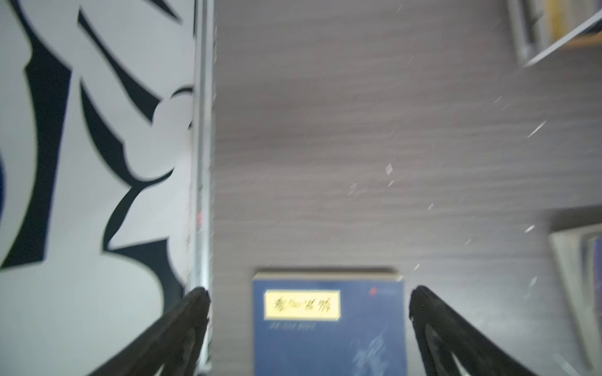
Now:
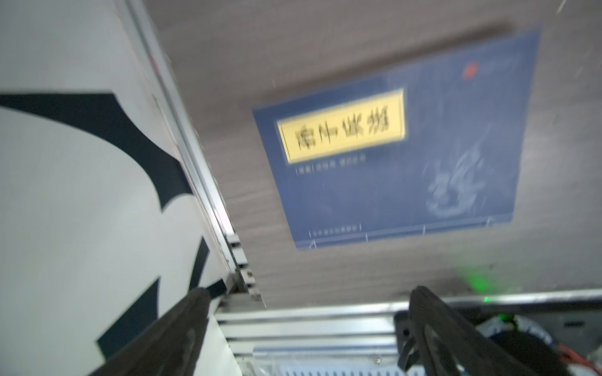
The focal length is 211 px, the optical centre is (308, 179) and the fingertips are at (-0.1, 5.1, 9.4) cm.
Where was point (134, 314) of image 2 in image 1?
out of view
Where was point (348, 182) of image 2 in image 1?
[301, 342]
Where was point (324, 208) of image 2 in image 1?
[283, 359]
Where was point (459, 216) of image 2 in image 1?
out of view
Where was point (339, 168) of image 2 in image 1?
[296, 330]
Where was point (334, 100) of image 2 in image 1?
[301, 286]
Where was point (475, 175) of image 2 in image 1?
[381, 355]
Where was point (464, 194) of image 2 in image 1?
[376, 369]
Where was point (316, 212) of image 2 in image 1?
[277, 361]
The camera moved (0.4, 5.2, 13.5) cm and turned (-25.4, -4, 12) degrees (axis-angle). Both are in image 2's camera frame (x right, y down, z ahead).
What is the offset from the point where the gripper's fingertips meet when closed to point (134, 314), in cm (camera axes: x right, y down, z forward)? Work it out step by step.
In image 1: out of view, so can't triangulate
Depth by eye ≈ 18.2 cm
Right of the camera ≈ -15.1 cm
Down from the camera ≈ 10.9 cm
From the fingertips = (right, down, depth) − fingertips = (-15.1, 10.9, 18.2) − (-0.1, 5.1, 9.4) = (-15.0, 5.8, 8.8) cm
Between the fingers? no
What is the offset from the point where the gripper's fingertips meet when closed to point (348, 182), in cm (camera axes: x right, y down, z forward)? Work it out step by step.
In image 1: (301, 342)
Lens distortion: small, but non-square pixels can throw off triangulation
Depth by eye ≈ 17.3 cm
Right of the camera = (x − centre x) × depth / focal length = (348 − 308) × 17.3 / 211 = 3.3 cm
Down from the camera = (y − centre y) × depth / focal length = (182 − 179) × 17.3 / 211 = 0.2 cm
From the fingertips = (right, down, depth) − fingertips = (3.3, 0.2, 17.3) − (-0.1, 5.1, 9.4) = (3.4, -4.9, 7.9) cm
Between the fingers? no
